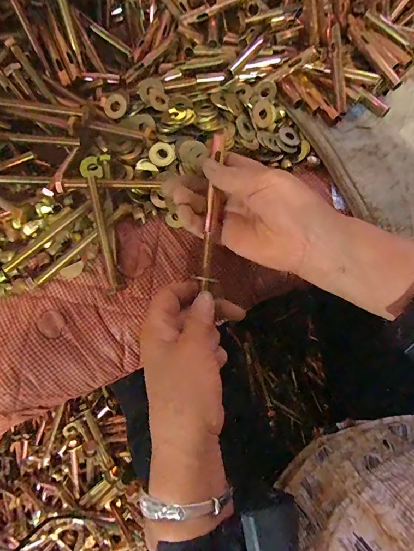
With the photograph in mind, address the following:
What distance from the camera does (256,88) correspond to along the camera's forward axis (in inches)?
14.19

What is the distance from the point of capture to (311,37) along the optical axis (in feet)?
1.167

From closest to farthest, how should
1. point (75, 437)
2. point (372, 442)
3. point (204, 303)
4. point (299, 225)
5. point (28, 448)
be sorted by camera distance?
point (299, 225), point (204, 303), point (372, 442), point (75, 437), point (28, 448)

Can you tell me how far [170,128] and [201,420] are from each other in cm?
26.2

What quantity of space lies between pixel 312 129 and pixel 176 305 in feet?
0.756

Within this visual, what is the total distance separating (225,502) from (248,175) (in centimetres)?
23.2

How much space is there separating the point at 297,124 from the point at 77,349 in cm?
31.3

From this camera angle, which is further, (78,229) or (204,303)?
(78,229)

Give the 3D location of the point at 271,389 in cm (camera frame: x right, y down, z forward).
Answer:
(8.7, 15.4, 46.4)

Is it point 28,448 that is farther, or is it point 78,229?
point 28,448

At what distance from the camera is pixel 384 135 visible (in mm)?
343

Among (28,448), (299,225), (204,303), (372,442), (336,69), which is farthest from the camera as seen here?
(28,448)

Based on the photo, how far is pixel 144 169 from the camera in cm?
32.7

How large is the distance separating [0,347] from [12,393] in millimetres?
41

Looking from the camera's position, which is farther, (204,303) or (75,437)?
(75,437)

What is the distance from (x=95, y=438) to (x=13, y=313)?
317 mm

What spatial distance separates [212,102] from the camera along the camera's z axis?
1.092 feet

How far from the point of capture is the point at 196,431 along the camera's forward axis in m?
0.215

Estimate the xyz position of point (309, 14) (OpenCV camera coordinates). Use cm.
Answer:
(10.3, -26.0, 34.2)

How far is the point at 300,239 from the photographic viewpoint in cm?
25.0

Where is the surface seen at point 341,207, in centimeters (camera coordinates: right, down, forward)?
(13.1, -6.6, 33.5)

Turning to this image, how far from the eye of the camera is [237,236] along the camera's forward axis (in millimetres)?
281

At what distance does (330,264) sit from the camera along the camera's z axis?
0.829 feet
